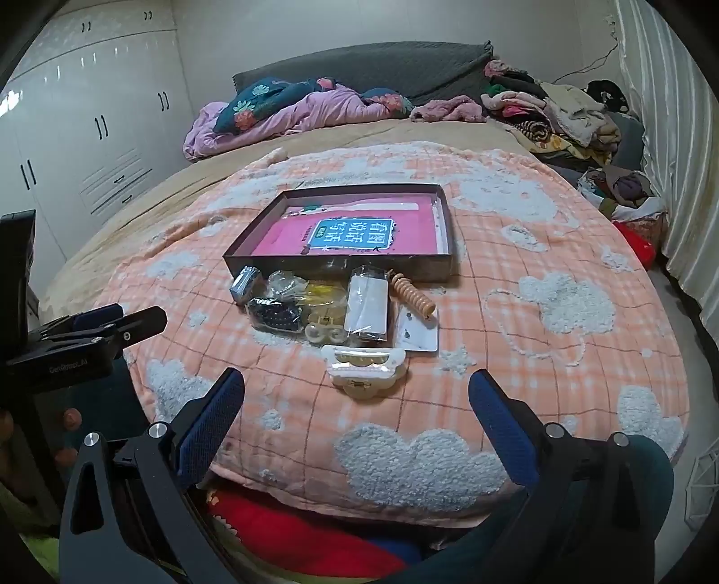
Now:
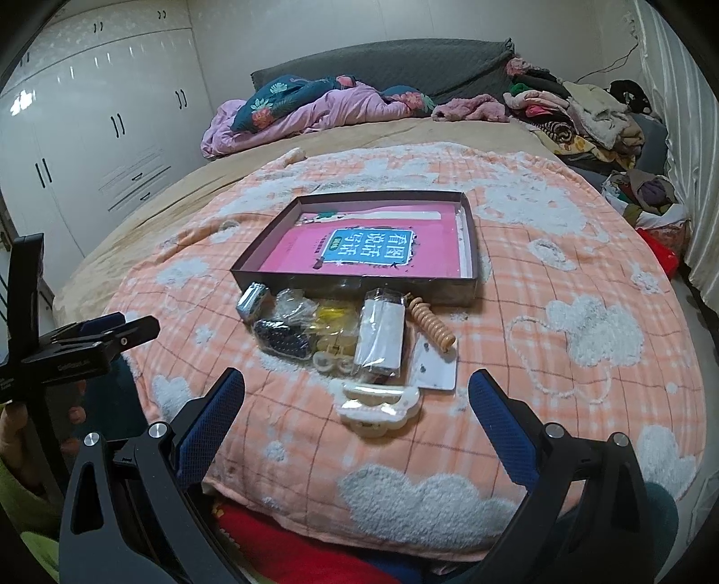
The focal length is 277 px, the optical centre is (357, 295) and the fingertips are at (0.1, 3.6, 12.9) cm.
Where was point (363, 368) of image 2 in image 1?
[353, 334]
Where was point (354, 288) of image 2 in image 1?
[340, 268]
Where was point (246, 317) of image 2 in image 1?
[239, 298]
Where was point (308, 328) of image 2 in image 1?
[300, 299]
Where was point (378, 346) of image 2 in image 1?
[365, 314]
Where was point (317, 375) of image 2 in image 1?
[309, 347]
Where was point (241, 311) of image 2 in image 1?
[235, 293]
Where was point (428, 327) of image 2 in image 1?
[410, 297]
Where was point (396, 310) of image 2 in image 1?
[380, 284]
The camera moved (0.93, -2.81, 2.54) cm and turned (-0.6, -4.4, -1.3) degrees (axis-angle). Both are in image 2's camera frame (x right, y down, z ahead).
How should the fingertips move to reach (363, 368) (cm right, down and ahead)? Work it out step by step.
Match in image 1: (353, 334)
Lens distortion: small
With the camera's turn undone = (353, 334) rotated by (0.6, 4.4, 1.3) degrees = (373, 331)
Shift in y = 331 − 368 = -37 px
Pixels from centre = 331 − 295 = 36 px
Depth = (focal length × move down − pixels from centre × move ahead) / shift = (277 × (-2.81) − 36 × 2.54) / (-37) = (-778.37 − 91.44) / (-37) = -869.81 / (-37) = 23.5 cm
Right of the camera = (x − centre x) × depth / focal length = (363 − 357) × 23.5 / 277 = 0.5 cm
Down from the camera = (y − centre y) × depth / focal length = (368 − 295) × 23.5 / 277 = 6.2 cm
Offset = (right, down, depth) − fingertips = (0.5, 6.2, 23.5) − (0.1, 3.6, 12.9) = (0.4, 2.6, 10.6) cm
Between the fingers? no
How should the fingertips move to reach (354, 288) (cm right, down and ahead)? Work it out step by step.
Match in image 1: (340, 268)
Lens distortion: small
With the camera's turn undone = (340, 268) rotated by (0.6, 4.4, 1.3) degrees = (362, 265)
Shift in y = 265 − 288 = -23 px
Pixels from centre = 265 − 295 = -30 px
Depth = (focal length × move down − pixels from centre × move ahead) / shift = (277 × (-2.81) − (-30) × 2.54) / (-23) = (-778.37 − (-76.2)) / (-23) = -702.17 / (-23) = 30.5 cm
Right of the camera = (x − centre x) × depth / focal length = (354 − 357) × 30.5 / 277 = -0.3 cm
Down from the camera = (y − centre y) × depth / focal length = (288 − 295) × 30.5 / 277 = -0.8 cm
Offset = (right, down, depth) − fingertips = (-0.3, -0.8, 30.5) − (0.1, 3.6, 12.9) = (-0.4, -4.4, 17.6) cm
Between the fingers? no
